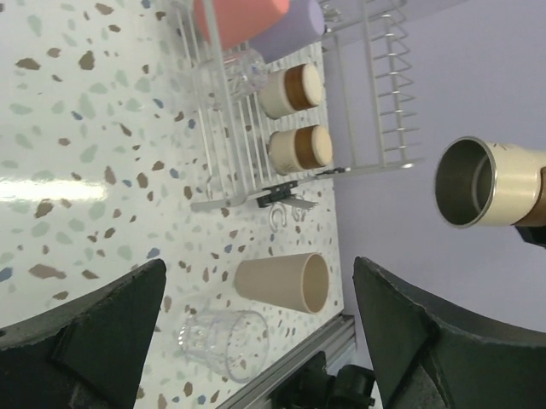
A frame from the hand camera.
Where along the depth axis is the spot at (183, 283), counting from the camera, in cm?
About 43.8 cm from the camera.

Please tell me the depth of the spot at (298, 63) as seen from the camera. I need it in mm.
Roughly 747 mm.

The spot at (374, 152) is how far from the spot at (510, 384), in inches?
Looks like 33.5 in.

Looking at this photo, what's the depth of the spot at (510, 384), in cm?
About 5.4 cm.

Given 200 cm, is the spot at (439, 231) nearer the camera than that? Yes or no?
Yes

